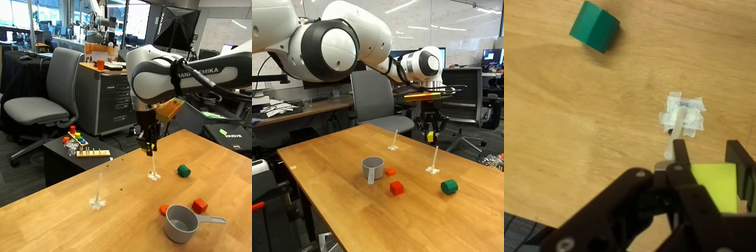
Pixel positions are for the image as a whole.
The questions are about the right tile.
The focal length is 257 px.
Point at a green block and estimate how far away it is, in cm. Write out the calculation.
Pixel: (595, 28)
Endpoints: (577, 17), (614, 38)
Size in pixels = √((614 - 577)² + (38 - 17)²) = 43 px
Physical size ≈ 4.1 cm
Depth = focal length × physical size / size in pixels = 257 × 4.1 / 43 = 24.5 cm
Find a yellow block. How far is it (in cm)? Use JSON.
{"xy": [719, 187], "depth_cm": 14.5}
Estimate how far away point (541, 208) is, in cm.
31.7
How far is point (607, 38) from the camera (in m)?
0.261
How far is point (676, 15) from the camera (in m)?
0.271
